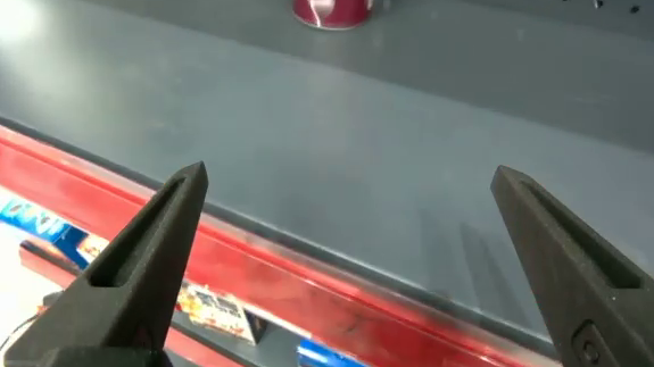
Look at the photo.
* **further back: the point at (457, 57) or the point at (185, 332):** the point at (185, 332)
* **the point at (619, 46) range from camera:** 27cm
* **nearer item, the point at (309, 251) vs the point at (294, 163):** the point at (309, 251)
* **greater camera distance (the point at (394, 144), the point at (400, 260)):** the point at (394, 144)
